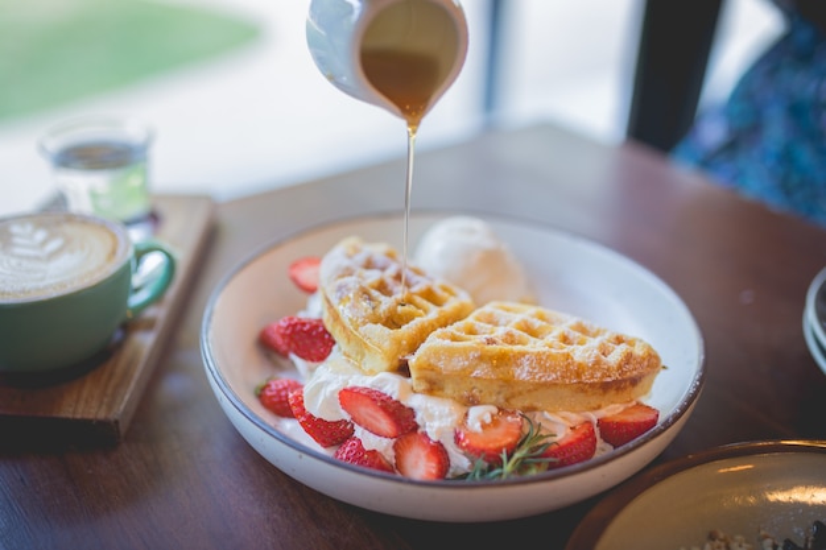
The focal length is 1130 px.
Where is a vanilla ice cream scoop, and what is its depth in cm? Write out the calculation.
Location: (473, 260)
Opposite edges: (425, 234), (531, 293)
Span in pixels = sqrt((531 - 425)^2 + (293 - 234)^2) = 121 px
Actual span ≈ 6.5 cm
Depth = focal length * actual span / span in pixels = 1130 * 6.5 / 121 = 60.7 cm
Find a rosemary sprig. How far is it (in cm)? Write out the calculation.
Location: (517, 457)
Opposite edges: (461, 478), (550, 435)
Span in pixels = sqrt((550 - 461)^2 + (478 - 435)^2) = 99 px
Actual span ≈ 4.1 cm
Depth = focal length * actual span / span in pixels = 1130 * 4.1 / 99 = 46.8 cm
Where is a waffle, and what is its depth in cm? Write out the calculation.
Location: (532, 360)
Opposite edges: (411, 358), (659, 366)
Span in pixels = sqrt((659 - 411)^2 + (366 - 358)^2) = 248 px
Actual span ≈ 10.7 cm
Depth = focal length * actual span / span in pixels = 1130 * 10.7 / 248 = 48.8 cm
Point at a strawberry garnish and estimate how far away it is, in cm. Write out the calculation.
Location: (378, 412)
Opposite edges: (338, 393), (416, 429)
Span in pixels = sqrt((416 - 338)^2 + (429 - 393)^2) = 86 px
Actual span ≈ 3.6 cm
Depth = focal length * actual span / span in pixels = 1130 * 3.6 / 86 = 47.3 cm
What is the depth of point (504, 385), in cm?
48.1
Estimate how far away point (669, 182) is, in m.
0.776
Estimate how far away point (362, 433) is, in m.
0.483
